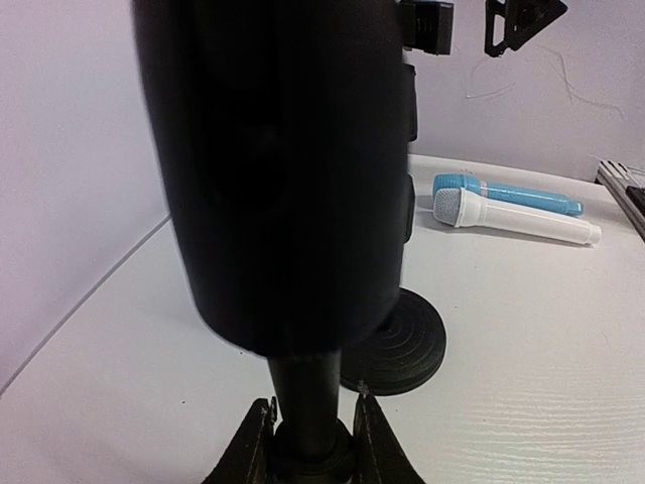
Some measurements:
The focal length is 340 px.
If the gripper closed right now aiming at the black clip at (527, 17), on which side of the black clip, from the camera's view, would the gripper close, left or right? left
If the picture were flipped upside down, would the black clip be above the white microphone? no
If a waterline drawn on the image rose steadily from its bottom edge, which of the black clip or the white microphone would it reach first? the white microphone
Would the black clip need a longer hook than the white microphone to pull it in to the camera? no
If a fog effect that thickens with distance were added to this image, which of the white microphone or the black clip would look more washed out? the white microphone
